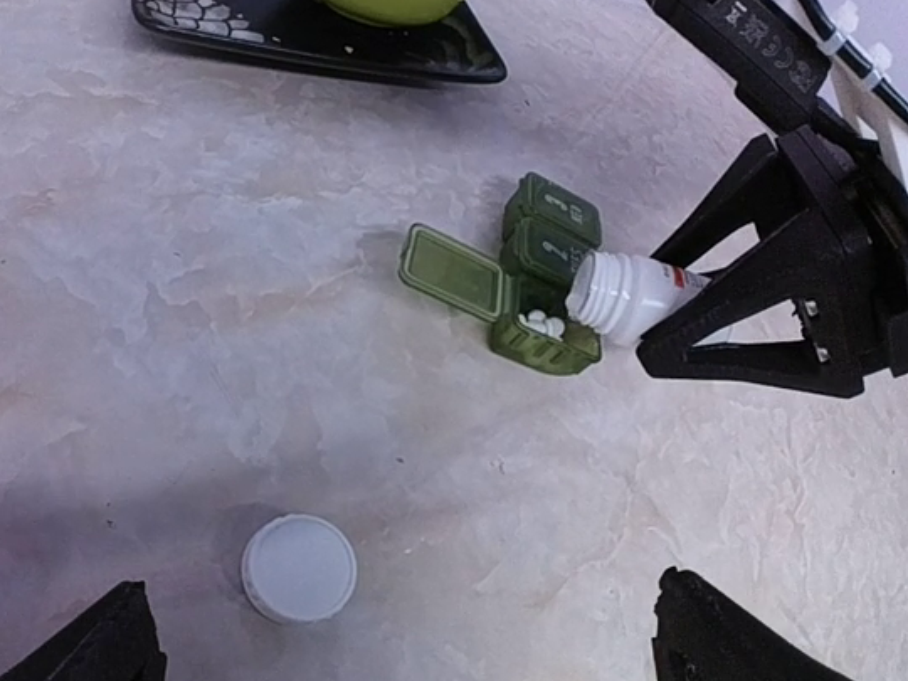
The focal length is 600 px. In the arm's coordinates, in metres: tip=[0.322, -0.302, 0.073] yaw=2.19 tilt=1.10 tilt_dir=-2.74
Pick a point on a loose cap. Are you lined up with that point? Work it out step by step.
Loose cap: pixel (300, 567)
Spot straight below the gripper: (311, 640)
Gap right in the image ≈ -0.006 m
Gap up in the image ≈ 0.019 m
Image right, in the arm's axes = (cos(yaw), sin(yaw)) = (cos(2.19), sin(2.19)) = (-0.580, 0.814)
Image up, in the arm's axes = (-sin(yaw), cos(yaw)) = (-0.814, -0.580)
Move = gap right * image right + gap up * image up = -0.006 * (-0.580, 0.814) + 0.019 * (-0.814, -0.580) = (-0.012, -0.016) m
New position = tip + move = (0.322, -0.302) + (-0.012, -0.016) = (0.310, -0.318) m
Length of the move = sqrt((-0.012)^2 + (-0.016)^2) = 0.02000 m
Lined up (within 0.02 m)? 0.02000 >= 0.02, so no
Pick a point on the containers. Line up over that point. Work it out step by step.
Containers: pixel (545, 276)
Spot straight below the gripper: (311, 640)
Gap right in the image ≈ 0.079 m
Gap up in the image ≈ 0.129 m
Image right, in the arm's axes = (cos(yaw), sin(yaw)) = (cos(2.19), sin(2.19)) = (-0.580, 0.814)
Image up, in the arm's axes = (-sin(yaw), cos(yaw)) = (-0.814, -0.580)
Move = gap right * image right + gap up * image up = 0.079 * (-0.580, 0.814) + 0.129 * (-0.814, -0.580) = (-0.151, -0.011) m
New position = tip + move = (0.322, -0.302) + (-0.151, -0.011) = (0.171, -0.313) m
Length of the move = sqrt((-0.151)^2 + (-0.011)^2) = 0.151 m
Lined up already (within 0.02 m)? 0.151 >= 0.02, so no
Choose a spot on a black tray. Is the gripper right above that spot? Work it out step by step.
Black tray: pixel (212, 12)
Spot straight below the gripper: (311, 640)
Gap right in the image ≈ -0.074 m
Gap up in the image ≈ 0.259 m
Image right, in the arm's axes = (cos(yaw), sin(yaw)) = (cos(2.19), sin(2.19)) = (-0.580, 0.814)
Image up, in the arm's axes = (-sin(yaw), cos(yaw)) = (-0.814, -0.580)
Move = gap right * image right + gap up * image up = -0.074 * (-0.580, 0.814) + 0.259 * (-0.814, -0.580) = (-0.168, -0.210) m
New position = tip + move = (0.322, -0.302) + (-0.168, -0.210) = (0.154, -0.512) m
Length of the move = sqrt((-0.168)^2 + (-0.210)^2) = 0.269 m
Lined up (within 0.02 m)? 0.269 >= 0.02, so no
